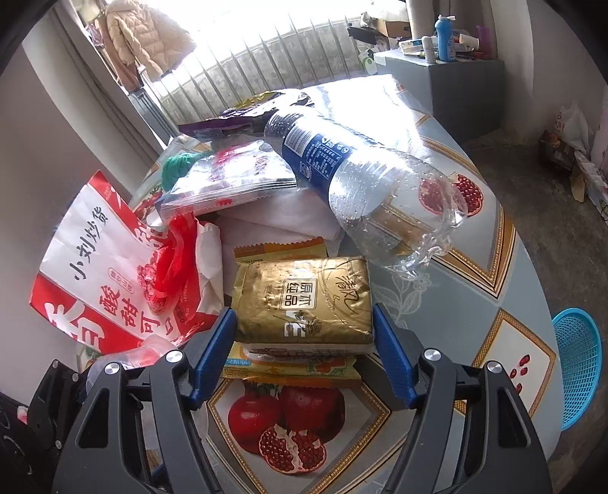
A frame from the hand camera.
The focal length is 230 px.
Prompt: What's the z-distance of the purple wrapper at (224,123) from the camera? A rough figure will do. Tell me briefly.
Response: That's 9 inches.

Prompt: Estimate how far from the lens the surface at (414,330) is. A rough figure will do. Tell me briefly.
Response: Somewhere near 5 inches.

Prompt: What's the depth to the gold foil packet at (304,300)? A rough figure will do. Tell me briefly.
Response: Its depth is about 5 inches.

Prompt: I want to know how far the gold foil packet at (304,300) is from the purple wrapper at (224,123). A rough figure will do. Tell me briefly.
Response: Best guess: 9 inches.

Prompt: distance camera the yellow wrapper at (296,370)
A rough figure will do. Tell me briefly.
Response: The camera is 5 inches from the yellow wrapper at (296,370).

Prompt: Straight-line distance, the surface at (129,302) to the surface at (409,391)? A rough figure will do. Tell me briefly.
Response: It's about 9 inches.

